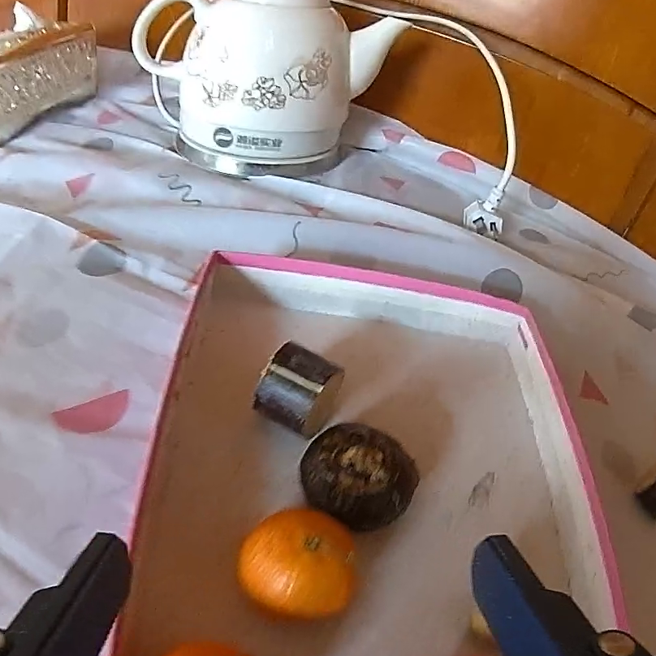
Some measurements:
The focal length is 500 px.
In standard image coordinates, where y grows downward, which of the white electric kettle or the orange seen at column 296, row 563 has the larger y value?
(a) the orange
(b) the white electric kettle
a
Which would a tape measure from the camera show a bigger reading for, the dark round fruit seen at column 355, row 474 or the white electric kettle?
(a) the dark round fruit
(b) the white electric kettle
b
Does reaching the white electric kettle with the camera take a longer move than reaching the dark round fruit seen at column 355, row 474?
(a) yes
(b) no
a
